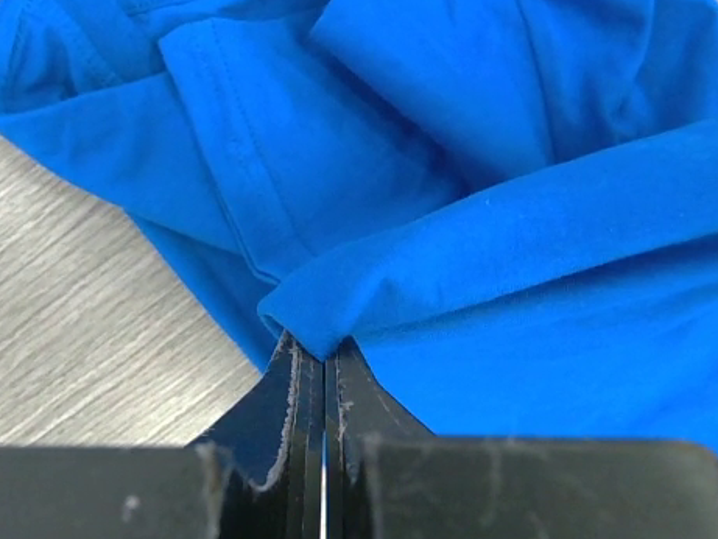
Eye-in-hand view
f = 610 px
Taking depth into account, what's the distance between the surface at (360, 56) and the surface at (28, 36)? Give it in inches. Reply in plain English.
They're about 4.3 inches apart.

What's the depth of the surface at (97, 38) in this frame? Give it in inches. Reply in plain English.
7.9 inches, roughly.

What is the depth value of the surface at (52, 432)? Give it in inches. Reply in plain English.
Somewhere near 8.3 inches.

